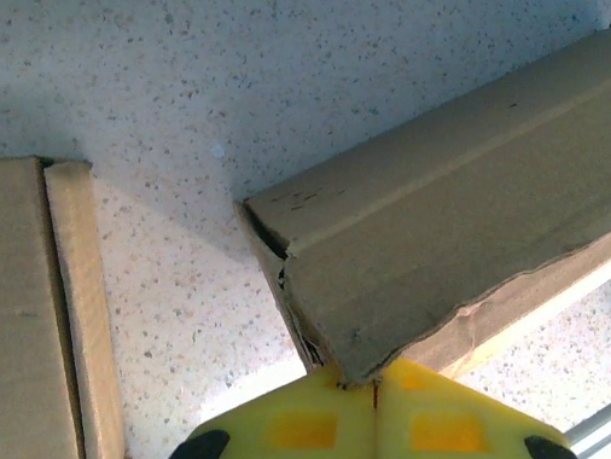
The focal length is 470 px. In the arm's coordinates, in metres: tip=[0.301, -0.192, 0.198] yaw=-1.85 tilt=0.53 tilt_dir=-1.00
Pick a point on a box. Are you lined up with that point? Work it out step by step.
Box: pixel (51, 393)
Going straight down, the gripper lands at: (259, 246)
Gap right in the image ≈ -0.092 m
Gap up in the image ≈ -0.047 m
Image right, in the arm's axes = (cos(yaw), sin(yaw)) = (cos(-1.85), sin(-1.85)) = (-0.276, -0.961)
Image up, in the arm's axes = (-sin(yaw), cos(yaw)) = (0.961, -0.276)
Move = gap right × image right + gap up × image up = -0.092 × (-0.276, -0.961) + (-0.047) × (0.961, -0.276) = (-0.020, 0.101) m
Target = tip + move = (0.301, -0.192) + (-0.020, 0.101) = (0.281, -0.091) m
Length of the move = √((-0.020)² + 0.101²) = 0.103 m
Lined up (within 0.02 m)? 0.103 ≥ 0.02, so no
